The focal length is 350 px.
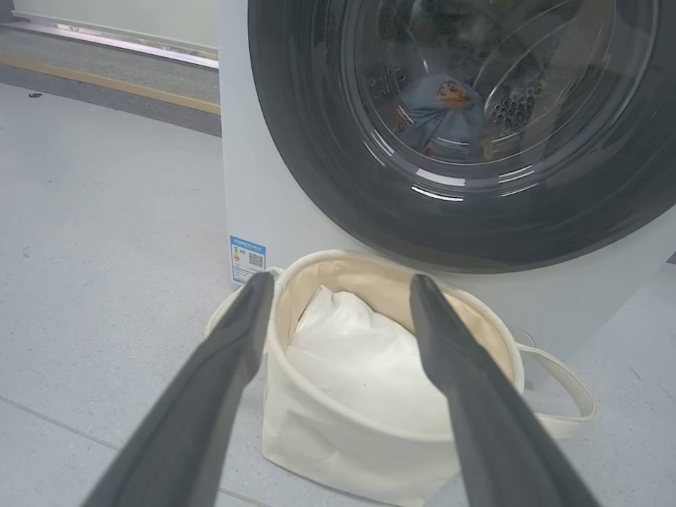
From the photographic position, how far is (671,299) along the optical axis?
86.8 cm

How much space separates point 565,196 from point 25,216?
105.5 centimetres

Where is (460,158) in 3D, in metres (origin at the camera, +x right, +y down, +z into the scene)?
(0.170, -0.133, 0.471)

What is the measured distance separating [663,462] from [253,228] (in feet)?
2.565

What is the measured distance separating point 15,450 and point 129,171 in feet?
2.505

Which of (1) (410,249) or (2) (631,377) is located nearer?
(1) (410,249)

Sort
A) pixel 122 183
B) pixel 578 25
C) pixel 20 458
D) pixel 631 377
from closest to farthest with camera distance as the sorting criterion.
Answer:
pixel 578 25 < pixel 20 458 < pixel 631 377 < pixel 122 183

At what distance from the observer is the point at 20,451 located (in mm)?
440

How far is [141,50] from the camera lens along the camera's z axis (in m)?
1.324

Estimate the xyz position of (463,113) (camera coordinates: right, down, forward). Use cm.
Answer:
(17.5, -19.6, 47.1)

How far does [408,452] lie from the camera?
13.22 inches

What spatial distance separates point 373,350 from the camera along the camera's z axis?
50.8 cm

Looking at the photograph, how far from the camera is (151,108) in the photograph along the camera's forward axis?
1.268m

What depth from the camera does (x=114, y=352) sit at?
1.858ft

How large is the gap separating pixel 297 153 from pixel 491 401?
0.391m

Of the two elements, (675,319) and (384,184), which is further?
(675,319)

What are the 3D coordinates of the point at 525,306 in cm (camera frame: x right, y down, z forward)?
(27.5, 7.9, 49.9)

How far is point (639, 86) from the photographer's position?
30.5 cm

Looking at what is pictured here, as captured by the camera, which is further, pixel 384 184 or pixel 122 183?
pixel 122 183

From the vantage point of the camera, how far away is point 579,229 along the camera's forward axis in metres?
0.366

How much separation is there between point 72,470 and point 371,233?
18.97 inches

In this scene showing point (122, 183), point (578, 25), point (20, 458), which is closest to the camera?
point (578, 25)

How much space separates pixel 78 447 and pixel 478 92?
706 millimetres
